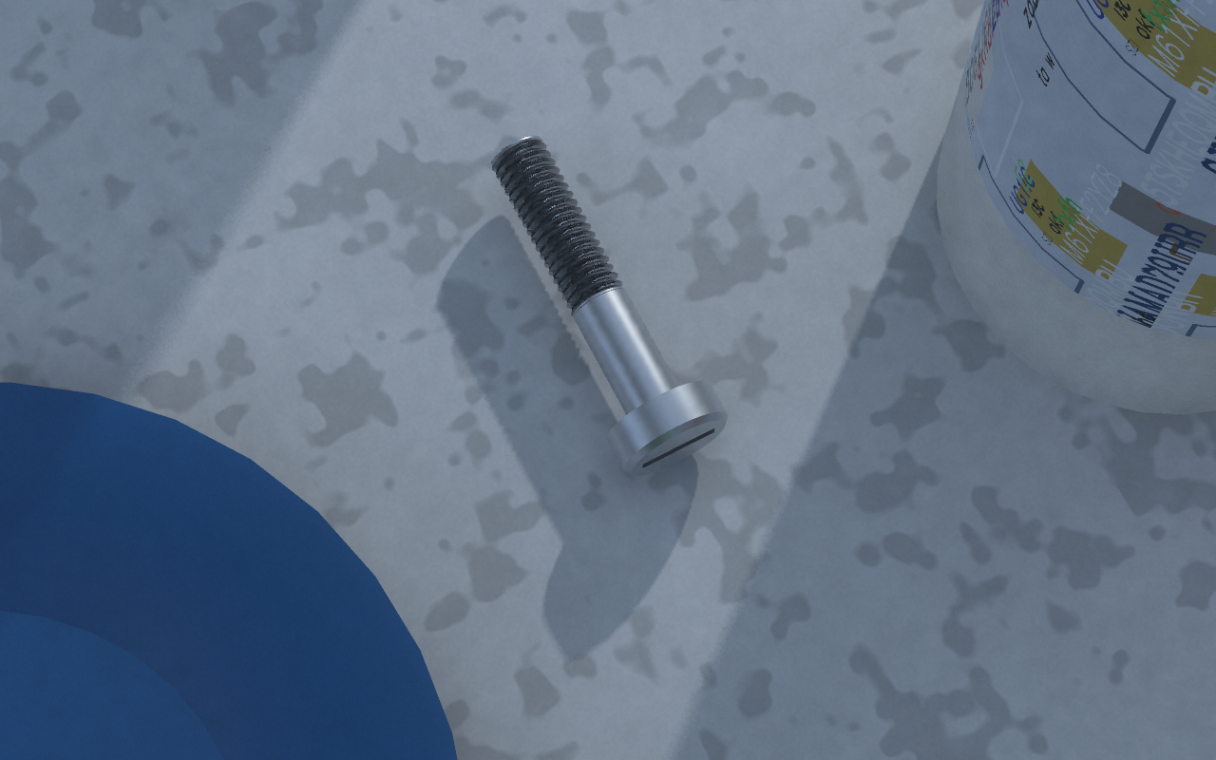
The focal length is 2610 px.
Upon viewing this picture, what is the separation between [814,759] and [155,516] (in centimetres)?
11.1

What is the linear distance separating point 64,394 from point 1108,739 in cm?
17.5

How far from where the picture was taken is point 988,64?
38.0cm

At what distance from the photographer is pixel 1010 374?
0.432 m

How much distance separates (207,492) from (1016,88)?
142 millimetres

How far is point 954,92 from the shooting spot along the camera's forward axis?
447mm

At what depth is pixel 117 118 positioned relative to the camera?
44.7 centimetres

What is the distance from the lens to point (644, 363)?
418mm

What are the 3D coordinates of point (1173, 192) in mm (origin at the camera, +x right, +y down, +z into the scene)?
(75, -25, 346)

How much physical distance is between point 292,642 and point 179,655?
0.019m

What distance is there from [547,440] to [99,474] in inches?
2.85

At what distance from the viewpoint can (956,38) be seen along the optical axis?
450 mm

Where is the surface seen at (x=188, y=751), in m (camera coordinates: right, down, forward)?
(-0.066, 0.058, 0.411)

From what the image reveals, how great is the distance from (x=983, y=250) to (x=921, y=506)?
0.142 ft

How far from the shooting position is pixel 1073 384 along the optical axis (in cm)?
42.8

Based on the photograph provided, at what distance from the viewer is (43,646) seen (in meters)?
0.416

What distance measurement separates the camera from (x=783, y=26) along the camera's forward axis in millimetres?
451

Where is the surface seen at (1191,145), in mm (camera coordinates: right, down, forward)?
(74, -30, 332)
